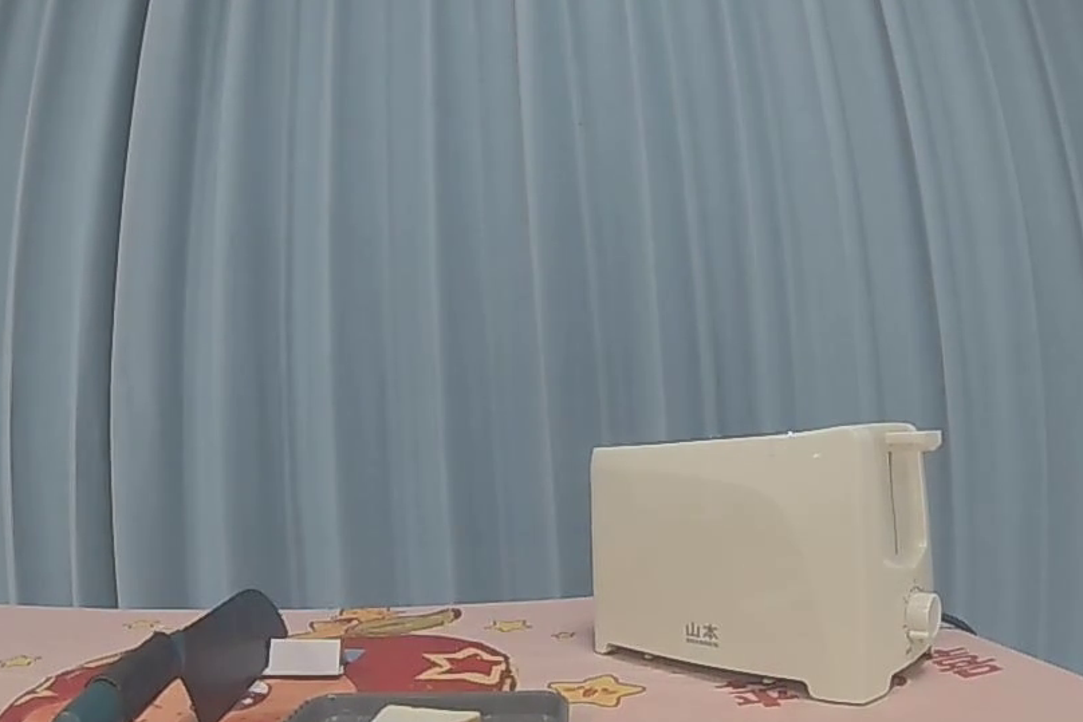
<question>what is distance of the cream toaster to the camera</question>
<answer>Approximately 0.397 meters.</answer>
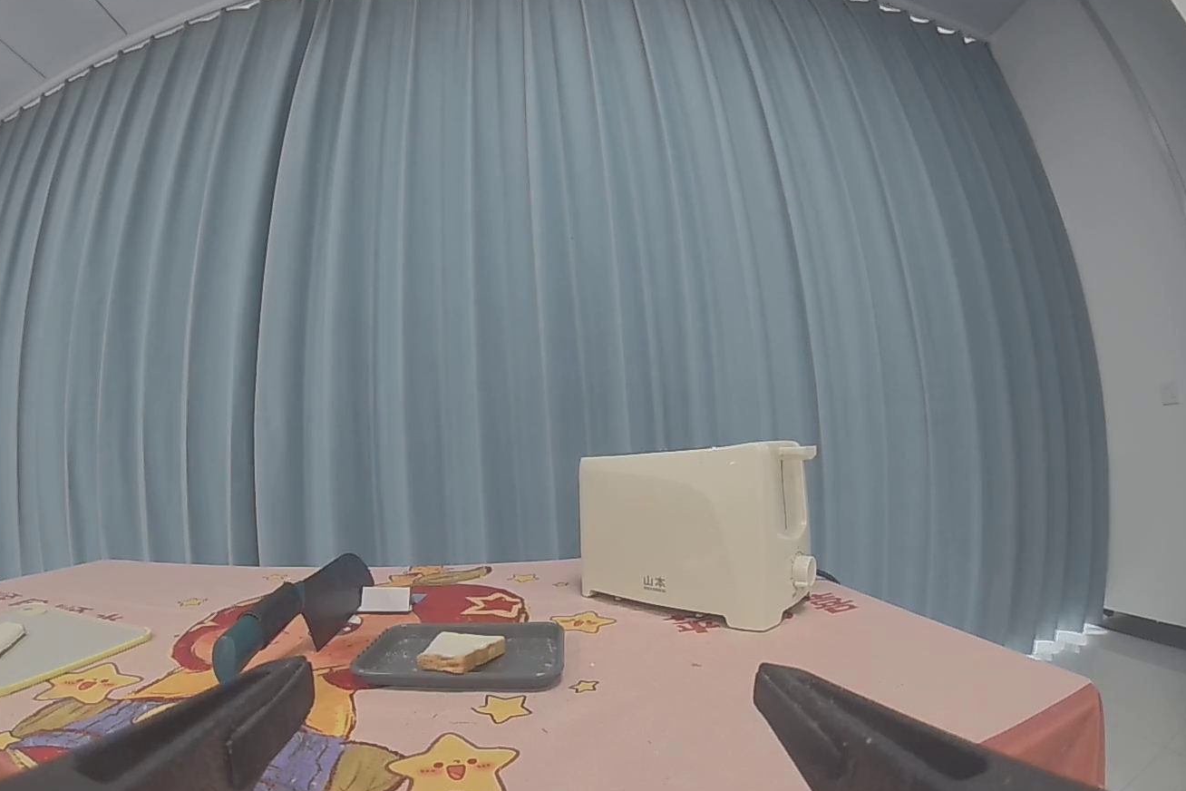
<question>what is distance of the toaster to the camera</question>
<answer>Approximately 0.397 meters.</answer>
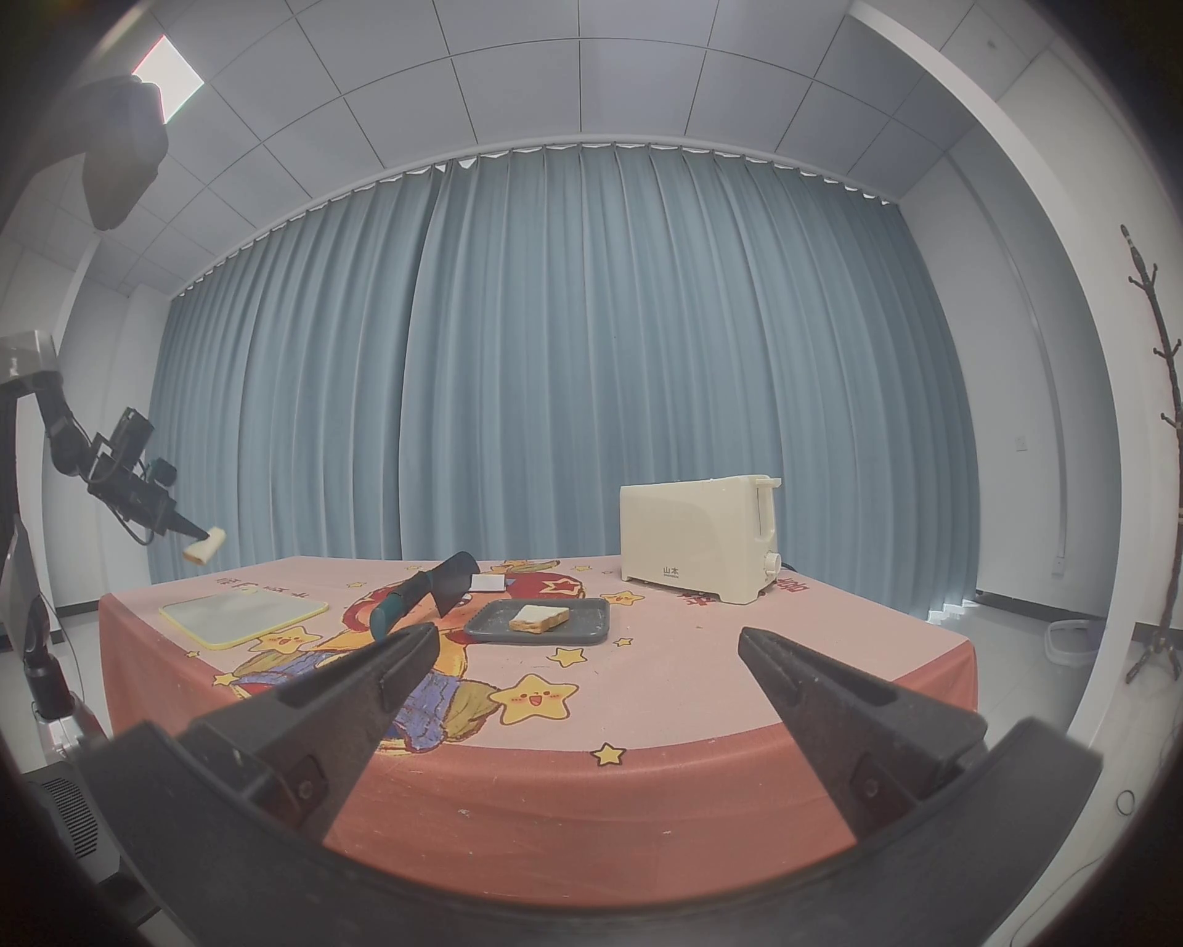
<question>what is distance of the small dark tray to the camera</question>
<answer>Approximately 0.333 meters.</answer>
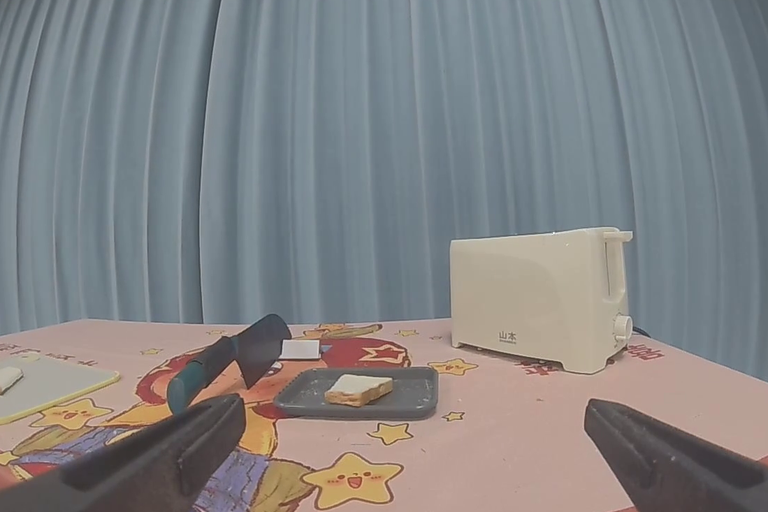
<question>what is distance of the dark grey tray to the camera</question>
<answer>Approximately 0.305 meters.</answer>
